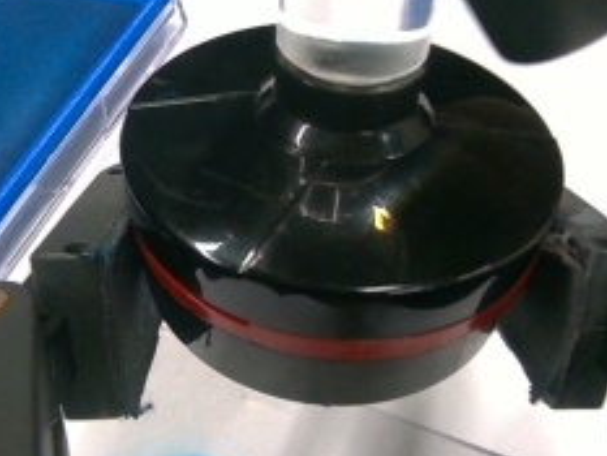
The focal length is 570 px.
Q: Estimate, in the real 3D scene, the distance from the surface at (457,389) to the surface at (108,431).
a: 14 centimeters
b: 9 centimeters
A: b: 9 centimeters
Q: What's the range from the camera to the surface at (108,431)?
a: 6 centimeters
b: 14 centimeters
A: b: 14 centimeters
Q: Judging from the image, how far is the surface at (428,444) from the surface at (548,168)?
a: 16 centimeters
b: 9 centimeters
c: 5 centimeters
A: b: 9 centimeters
